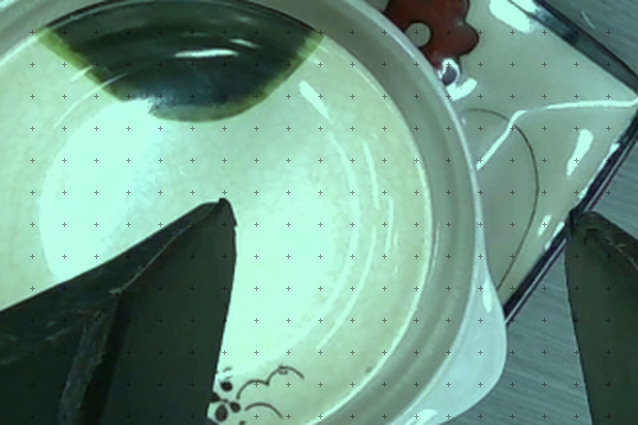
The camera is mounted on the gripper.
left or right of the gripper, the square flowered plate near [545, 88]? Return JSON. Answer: {"answer": "right"}
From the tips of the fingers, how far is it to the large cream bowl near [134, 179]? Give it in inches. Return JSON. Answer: {"answer_in": 4.8}
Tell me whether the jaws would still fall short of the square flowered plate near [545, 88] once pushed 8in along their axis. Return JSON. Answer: {"answer": false}
